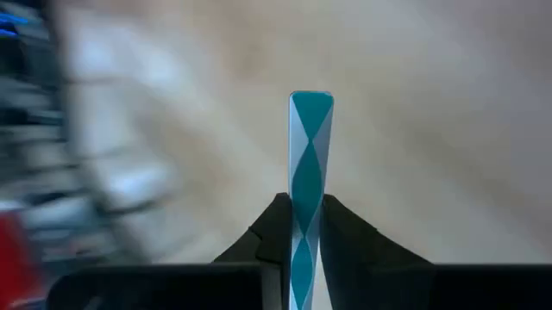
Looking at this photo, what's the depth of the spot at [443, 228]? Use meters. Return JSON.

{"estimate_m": 0.129}

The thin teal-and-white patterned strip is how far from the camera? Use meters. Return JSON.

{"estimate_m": 0.089}

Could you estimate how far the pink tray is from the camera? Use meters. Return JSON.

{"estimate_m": null}

